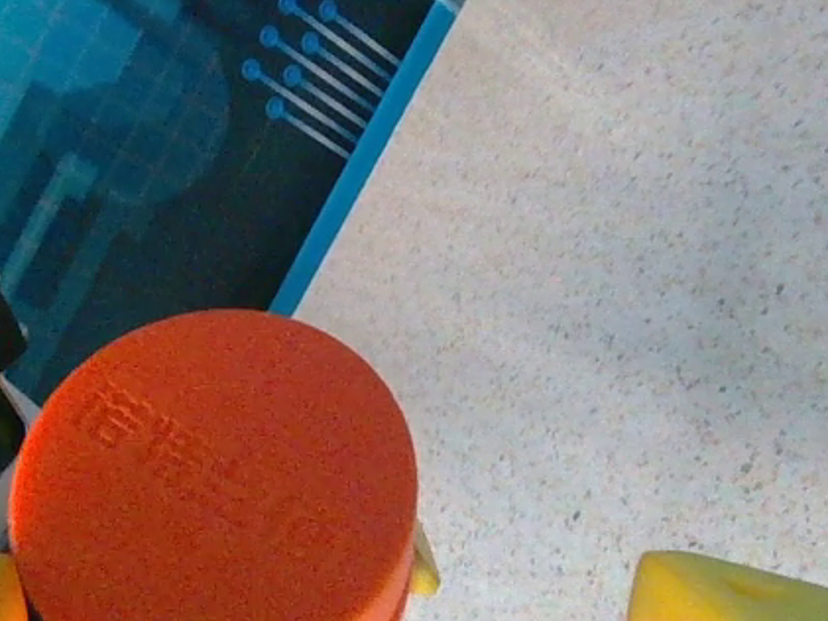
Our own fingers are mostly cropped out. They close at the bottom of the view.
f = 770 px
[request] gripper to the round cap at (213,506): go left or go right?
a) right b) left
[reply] b)
